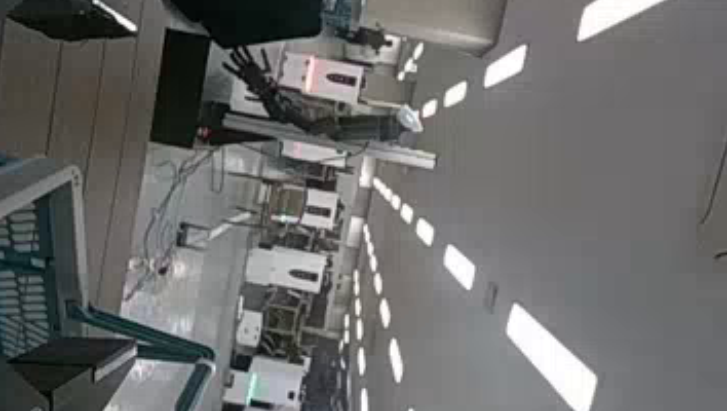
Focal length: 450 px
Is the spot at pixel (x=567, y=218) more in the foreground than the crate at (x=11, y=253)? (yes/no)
no
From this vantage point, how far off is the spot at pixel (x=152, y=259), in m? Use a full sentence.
The spot at pixel (x=152, y=259) sits 2.836 m from the camera.
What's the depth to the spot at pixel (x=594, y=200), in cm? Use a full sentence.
The spot at pixel (x=594, y=200) sits 277.9 cm from the camera.
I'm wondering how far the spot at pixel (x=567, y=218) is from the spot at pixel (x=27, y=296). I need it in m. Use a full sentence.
From the spot at pixel (x=27, y=296) to the spot at pixel (x=567, y=218) it is 3.130 m.
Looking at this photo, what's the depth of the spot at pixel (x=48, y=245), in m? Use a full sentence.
From the lens, the spot at pixel (x=48, y=245) is about 0.324 m away.
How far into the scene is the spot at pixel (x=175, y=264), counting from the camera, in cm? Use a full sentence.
The depth of the spot at pixel (x=175, y=264) is 326.8 cm.
